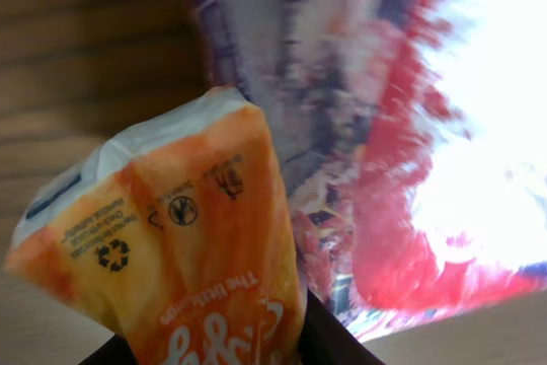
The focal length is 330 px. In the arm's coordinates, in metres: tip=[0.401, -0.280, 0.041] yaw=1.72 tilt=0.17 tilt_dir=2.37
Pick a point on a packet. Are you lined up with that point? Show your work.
Packet: pixel (152, 241)
Where the gripper would land: (212, 225)
Gap right in the image: about -0.018 m
Gap up in the image: about 0.030 m (as if seen from straight overhead; perspective puts the point's pixel below the landing spot)
Image right, in the arm's axes = (cos(yaw), sin(yaw)) = (cos(1.72), sin(1.72)) = (-0.149, 0.989)
Image up, in the arm's axes = (-sin(yaw), cos(yaw)) = (-0.989, -0.149)
Move = gap right * image right + gap up * image up = -0.018 * (-0.149, 0.989) + 0.030 * (-0.989, -0.149) = (-0.027, -0.022) m
Target = tip + move = (0.401, -0.280) + (-0.027, -0.022) = (0.374, -0.302) m
Length of the move = sqrt((-0.027)^2 + (-0.022)^2) = 0.035 m
Lined up (within 0.02 m)? 0.035 >= 0.02, so no
